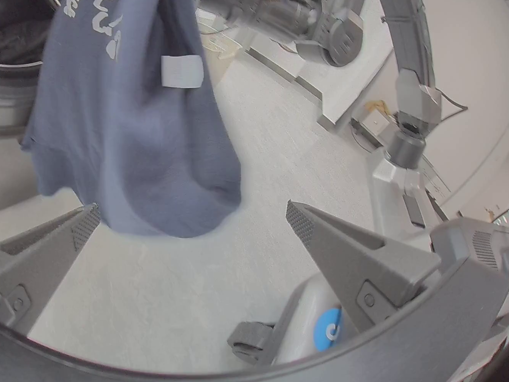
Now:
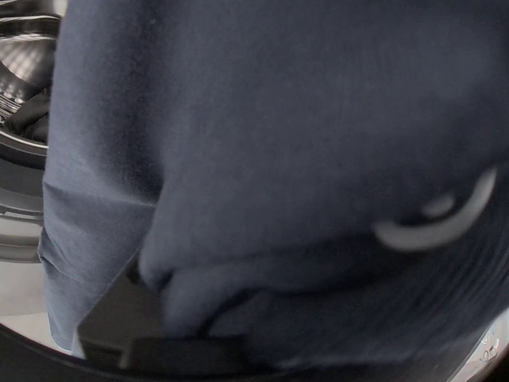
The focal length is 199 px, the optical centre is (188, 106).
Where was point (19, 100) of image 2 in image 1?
out of view
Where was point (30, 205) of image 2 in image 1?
[3, 97]
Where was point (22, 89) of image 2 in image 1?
out of view
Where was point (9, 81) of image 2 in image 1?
out of view
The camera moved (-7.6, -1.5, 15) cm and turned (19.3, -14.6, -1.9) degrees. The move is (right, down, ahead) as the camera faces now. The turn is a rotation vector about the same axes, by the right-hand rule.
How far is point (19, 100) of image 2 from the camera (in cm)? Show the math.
In image 1: out of view, so can't triangulate
Depth by eye ≈ 33.1 cm
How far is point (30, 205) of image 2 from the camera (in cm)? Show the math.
In image 1: (3, 97)
Lens distortion: too large to triangulate
Depth by eye ≈ 12.1 cm
